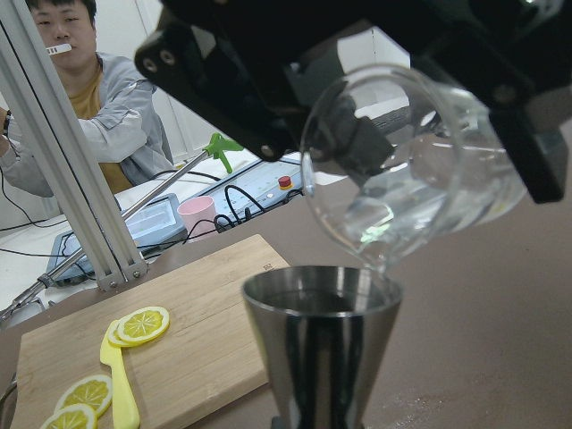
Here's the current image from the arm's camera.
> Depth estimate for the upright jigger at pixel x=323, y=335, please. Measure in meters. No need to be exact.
Estimated at 0.10 m.
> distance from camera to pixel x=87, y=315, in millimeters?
It's 523 mm away.
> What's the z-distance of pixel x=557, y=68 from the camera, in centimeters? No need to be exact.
Roughly 10 cm.
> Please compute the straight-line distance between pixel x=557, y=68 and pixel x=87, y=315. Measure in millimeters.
Just about 554 mm.
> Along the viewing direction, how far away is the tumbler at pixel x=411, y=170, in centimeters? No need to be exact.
Close to 13 cm.
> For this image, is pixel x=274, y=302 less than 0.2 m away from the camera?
yes
